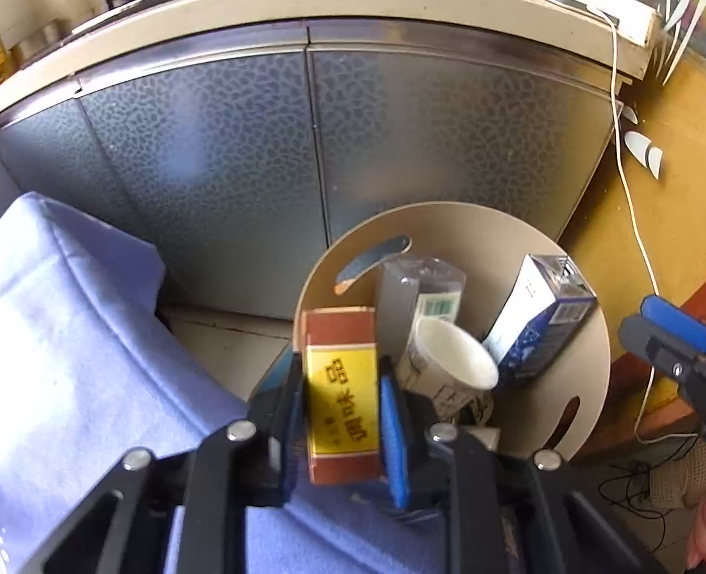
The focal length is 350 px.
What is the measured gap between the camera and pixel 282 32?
0.286 metres

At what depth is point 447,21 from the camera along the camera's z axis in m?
0.246

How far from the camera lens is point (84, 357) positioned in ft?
0.460

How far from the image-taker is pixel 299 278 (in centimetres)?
66.2

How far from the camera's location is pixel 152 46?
289 mm

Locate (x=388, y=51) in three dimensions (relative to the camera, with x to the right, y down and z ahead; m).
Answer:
(0.038, -0.242, 0.295)

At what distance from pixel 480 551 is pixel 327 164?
444mm

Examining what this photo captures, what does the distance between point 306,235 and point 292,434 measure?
49.0 centimetres

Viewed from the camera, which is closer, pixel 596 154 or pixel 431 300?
pixel 431 300

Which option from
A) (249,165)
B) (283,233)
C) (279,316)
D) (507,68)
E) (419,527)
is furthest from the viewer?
(279,316)

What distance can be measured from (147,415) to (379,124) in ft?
1.213

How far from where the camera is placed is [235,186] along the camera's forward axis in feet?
1.579

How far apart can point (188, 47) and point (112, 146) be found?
0.781 feet

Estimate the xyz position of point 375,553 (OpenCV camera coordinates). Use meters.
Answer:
(0.010, 0.106, 0.107)

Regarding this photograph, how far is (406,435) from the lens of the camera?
7.8cm

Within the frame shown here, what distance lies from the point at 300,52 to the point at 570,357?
0.386 metres

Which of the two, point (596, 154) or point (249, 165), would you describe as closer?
point (596, 154)

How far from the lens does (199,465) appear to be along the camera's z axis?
0.062m

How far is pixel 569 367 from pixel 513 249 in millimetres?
105

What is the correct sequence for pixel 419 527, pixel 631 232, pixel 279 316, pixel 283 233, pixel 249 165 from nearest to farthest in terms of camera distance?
pixel 419 527, pixel 631 232, pixel 249 165, pixel 283 233, pixel 279 316

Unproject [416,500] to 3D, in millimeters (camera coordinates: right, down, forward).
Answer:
(14, 47, 65)

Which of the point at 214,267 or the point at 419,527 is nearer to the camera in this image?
the point at 419,527

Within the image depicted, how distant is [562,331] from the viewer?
21.3cm
